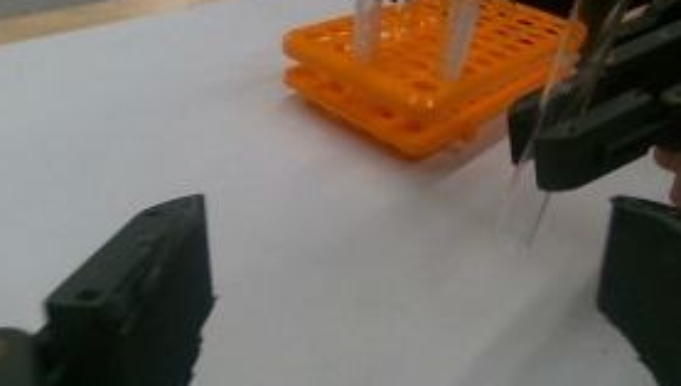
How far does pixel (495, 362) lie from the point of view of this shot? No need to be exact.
about 22 cm
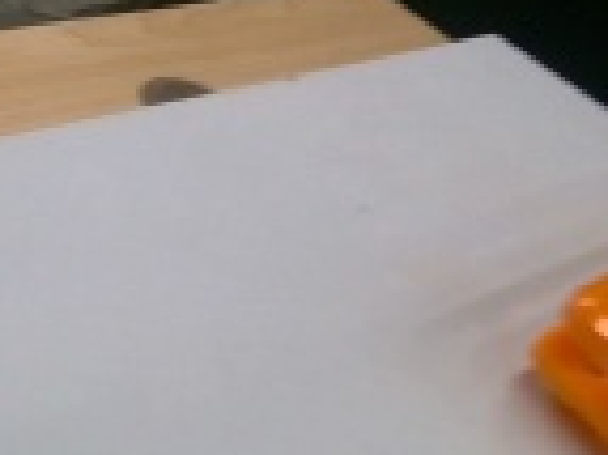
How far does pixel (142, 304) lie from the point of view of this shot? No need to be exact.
about 32 cm
